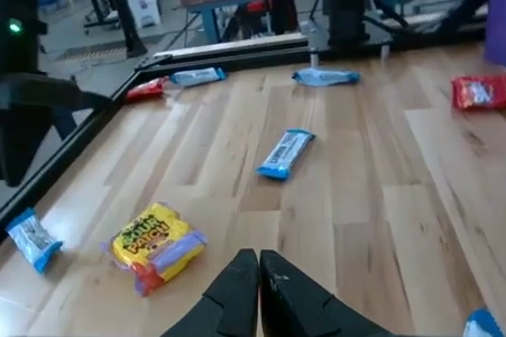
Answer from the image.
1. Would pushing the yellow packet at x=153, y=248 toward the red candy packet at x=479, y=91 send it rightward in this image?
yes
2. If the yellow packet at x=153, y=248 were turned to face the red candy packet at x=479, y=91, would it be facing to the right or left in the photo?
right
